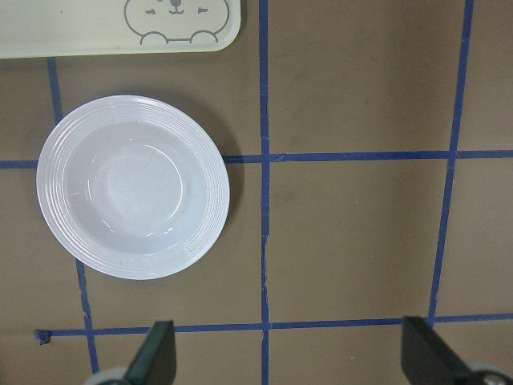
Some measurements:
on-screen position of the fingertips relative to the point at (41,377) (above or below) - above
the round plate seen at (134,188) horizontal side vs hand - left
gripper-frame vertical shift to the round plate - up 3.0 centimeters
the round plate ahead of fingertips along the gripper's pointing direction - 30.6 centimeters
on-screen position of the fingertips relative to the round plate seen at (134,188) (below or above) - below
